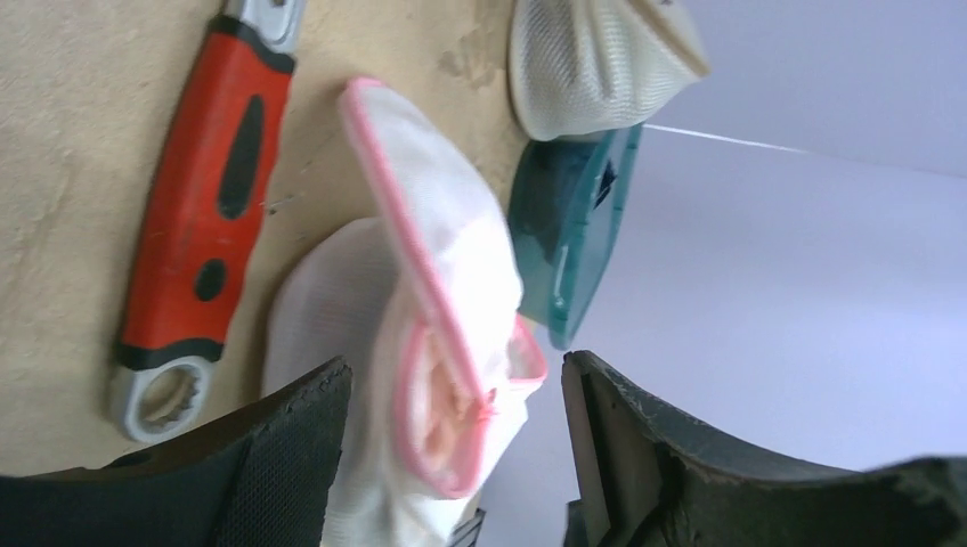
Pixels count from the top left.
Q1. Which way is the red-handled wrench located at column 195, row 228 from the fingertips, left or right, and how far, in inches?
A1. 3.2 in to the left

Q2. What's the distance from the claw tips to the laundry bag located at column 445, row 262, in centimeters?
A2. 4.2 cm

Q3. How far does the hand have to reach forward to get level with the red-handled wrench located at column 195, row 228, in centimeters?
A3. 2.7 cm

